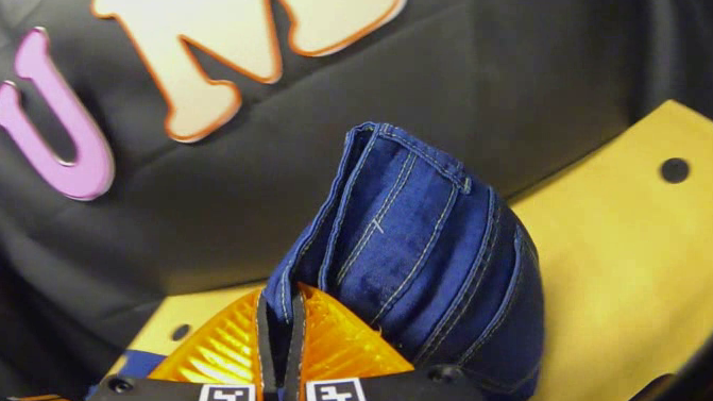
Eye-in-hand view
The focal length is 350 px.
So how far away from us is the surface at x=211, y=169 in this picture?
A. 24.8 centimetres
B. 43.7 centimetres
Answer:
B
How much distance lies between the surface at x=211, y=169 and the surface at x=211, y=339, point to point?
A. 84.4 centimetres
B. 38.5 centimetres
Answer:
B
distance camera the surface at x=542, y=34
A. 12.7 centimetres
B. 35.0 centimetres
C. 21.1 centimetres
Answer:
B
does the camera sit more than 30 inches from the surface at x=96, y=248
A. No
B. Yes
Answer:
A
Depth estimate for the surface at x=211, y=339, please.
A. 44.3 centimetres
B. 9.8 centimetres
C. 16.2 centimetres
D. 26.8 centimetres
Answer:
B
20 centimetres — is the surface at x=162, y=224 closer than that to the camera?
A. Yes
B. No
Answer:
B
